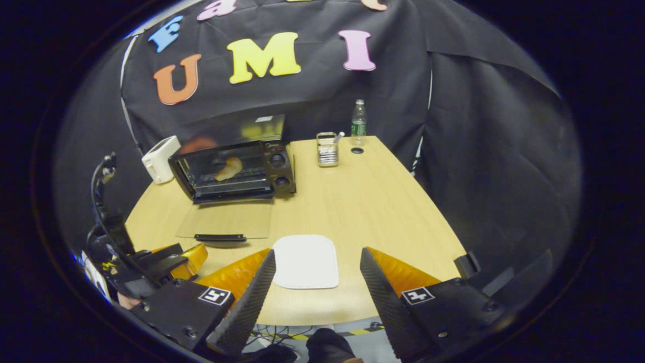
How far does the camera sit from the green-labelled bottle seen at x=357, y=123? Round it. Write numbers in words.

Sixty-eight centimetres.

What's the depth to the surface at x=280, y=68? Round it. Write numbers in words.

Sixty-six centimetres.

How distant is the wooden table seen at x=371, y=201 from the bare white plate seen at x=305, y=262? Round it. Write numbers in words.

Twenty-five centimetres.

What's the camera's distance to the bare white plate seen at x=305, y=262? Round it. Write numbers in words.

Thirty-two centimetres.

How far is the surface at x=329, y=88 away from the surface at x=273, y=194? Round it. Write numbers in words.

Sixty-four centimetres.

